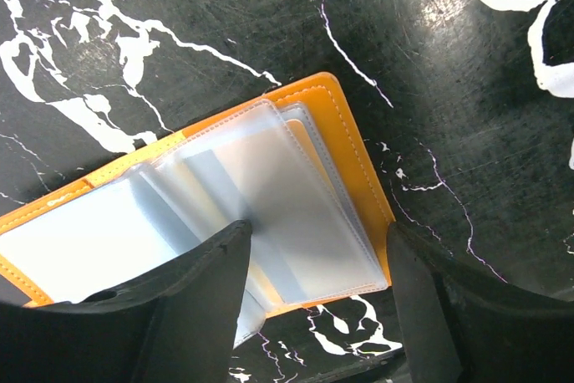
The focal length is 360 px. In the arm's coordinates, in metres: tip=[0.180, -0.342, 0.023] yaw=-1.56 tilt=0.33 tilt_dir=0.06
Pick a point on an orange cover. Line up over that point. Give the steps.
Orange cover: at (314, 91)
Where the gripper would land: (316, 229)
Error right in the image ~ 0.001 m
Error up in the image ~ 0.059 m
Image right, in the arm's axes = (cos(yaw), sin(yaw)) = (cos(-1.56), sin(-1.56)) = (0.011, -1.000)
Image up, in the arm's axes = (-sin(yaw), cos(yaw)) = (1.000, 0.011)
Move = error right * image right + error up * image up = 0.001 * (0.011, -1.000) + 0.059 * (1.000, 0.011) = (0.059, 0.000) m
Target = tip + move = (0.180, -0.342) + (0.059, 0.000) = (0.239, -0.342) m
Length of the move = sqrt(0.059**2 + 0.000**2) = 0.059 m
Already lined up (within 0.02 m)? 0.059 >= 0.02, so no
